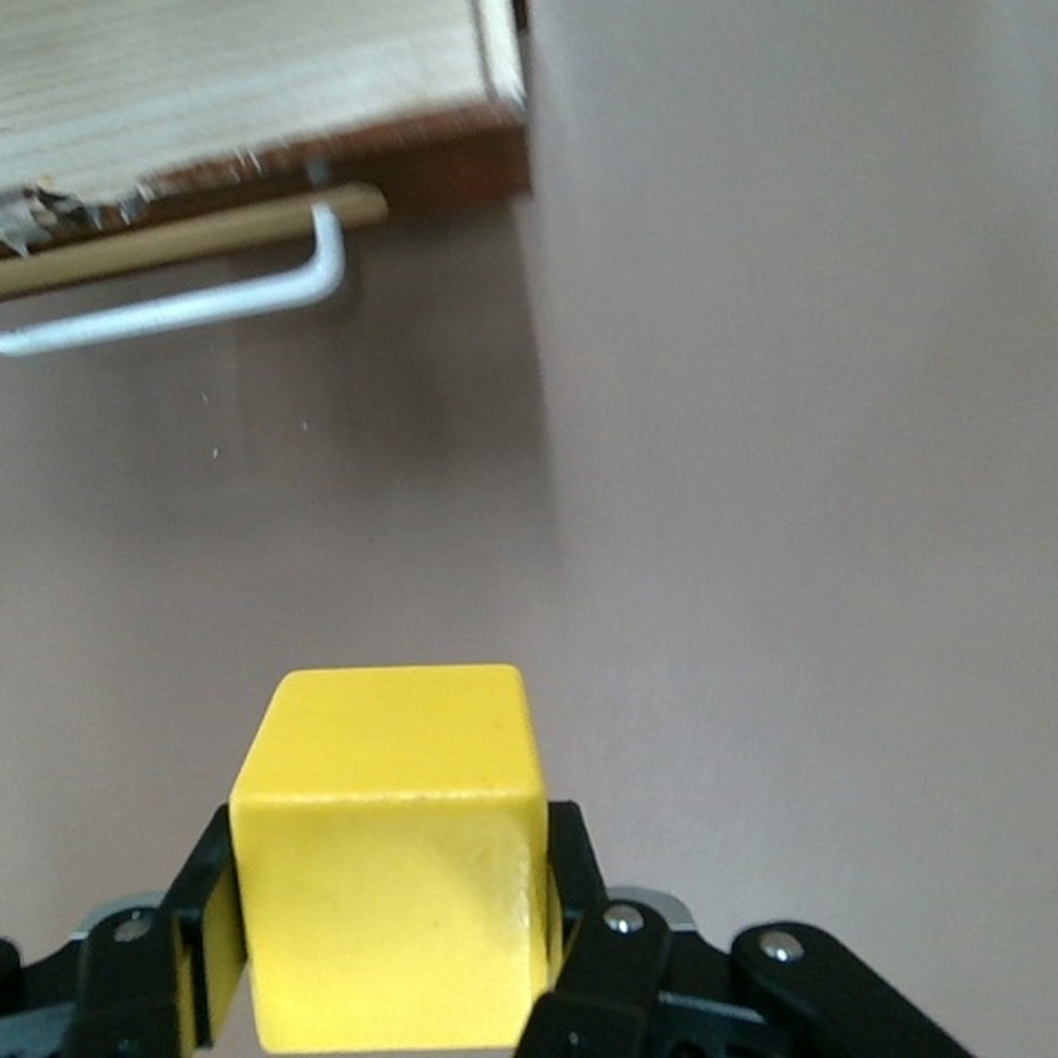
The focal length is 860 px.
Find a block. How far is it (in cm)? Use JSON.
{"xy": [386, 851], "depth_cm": 13.3}
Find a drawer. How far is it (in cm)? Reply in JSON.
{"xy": [142, 91], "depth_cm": 37.7}
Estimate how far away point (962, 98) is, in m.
0.434
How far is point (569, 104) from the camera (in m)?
0.465
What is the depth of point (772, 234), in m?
0.447
